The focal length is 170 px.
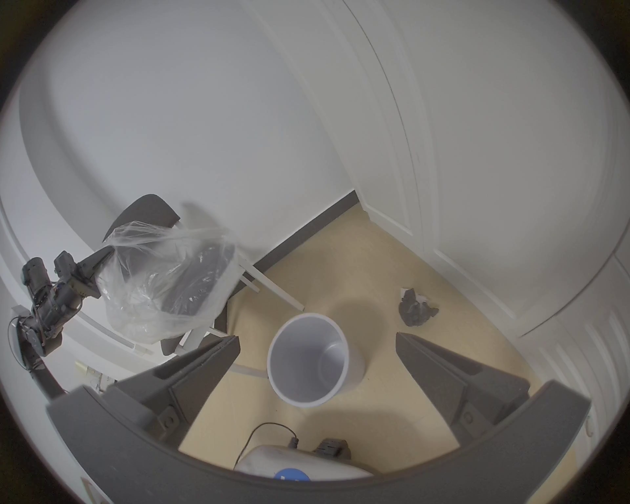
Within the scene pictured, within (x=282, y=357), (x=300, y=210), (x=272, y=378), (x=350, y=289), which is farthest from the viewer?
(x=300, y=210)

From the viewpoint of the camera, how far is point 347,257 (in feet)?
2.683

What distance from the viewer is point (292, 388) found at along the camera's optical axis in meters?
0.372

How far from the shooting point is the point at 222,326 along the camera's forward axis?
90.1 centimetres

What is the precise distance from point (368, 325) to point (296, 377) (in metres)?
0.302

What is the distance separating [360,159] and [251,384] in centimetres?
101.7

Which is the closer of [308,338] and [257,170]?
[308,338]

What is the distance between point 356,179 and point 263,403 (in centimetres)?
100.8

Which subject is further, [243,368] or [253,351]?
[253,351]

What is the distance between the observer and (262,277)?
586mm

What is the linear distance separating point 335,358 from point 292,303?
283mm

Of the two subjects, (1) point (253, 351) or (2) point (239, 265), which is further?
(1) point (253, 351)

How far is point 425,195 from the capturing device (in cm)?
35.6

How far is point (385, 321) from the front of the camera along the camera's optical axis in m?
0.544

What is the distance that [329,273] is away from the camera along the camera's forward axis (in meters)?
0.812

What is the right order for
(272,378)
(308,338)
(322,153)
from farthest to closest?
(322,153) → (308,338) → (272,378)

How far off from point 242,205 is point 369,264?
68.5cm

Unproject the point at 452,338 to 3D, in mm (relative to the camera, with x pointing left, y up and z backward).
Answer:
(-420, -263, -393)

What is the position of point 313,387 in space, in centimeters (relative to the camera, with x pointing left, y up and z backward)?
(0.4, -42.5, -45.0)

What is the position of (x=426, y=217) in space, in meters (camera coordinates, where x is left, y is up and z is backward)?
(-0.304, 0.094, -0.405)

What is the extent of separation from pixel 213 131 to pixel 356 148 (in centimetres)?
62.1

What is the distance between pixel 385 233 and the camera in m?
0.784

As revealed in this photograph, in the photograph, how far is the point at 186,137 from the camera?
0.547m
